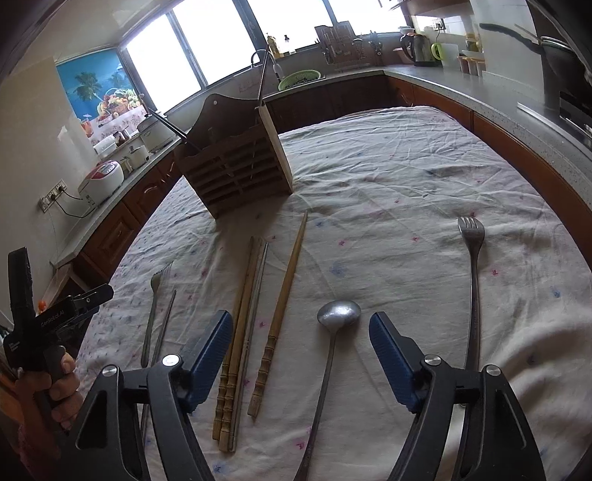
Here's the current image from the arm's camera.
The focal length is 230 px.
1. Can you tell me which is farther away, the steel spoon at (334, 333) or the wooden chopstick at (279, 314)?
The wooden chopstick.
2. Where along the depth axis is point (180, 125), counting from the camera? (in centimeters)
190.5 centimeters.
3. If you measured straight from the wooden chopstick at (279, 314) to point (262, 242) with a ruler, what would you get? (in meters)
0.109 meters.
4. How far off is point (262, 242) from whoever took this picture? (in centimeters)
28.3 centimeters.
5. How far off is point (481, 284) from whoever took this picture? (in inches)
5.8 inches.
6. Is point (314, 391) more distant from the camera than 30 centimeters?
No.
